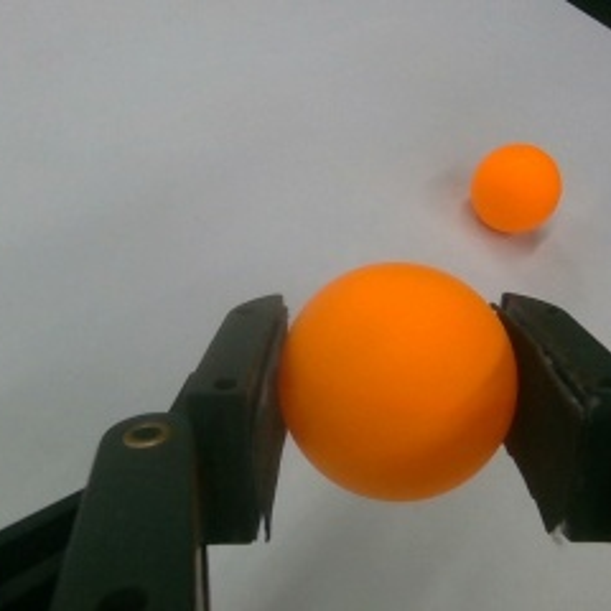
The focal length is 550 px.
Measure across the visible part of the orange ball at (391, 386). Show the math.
True size ~ 3.4 cm
Endpoints: (314, 464), (480, 298)
Apparent size = sqrt((480 - 314)**2 + (464 - 298)**2) = 235 px
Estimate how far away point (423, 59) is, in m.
0.337
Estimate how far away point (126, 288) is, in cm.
19.6
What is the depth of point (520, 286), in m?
0.246
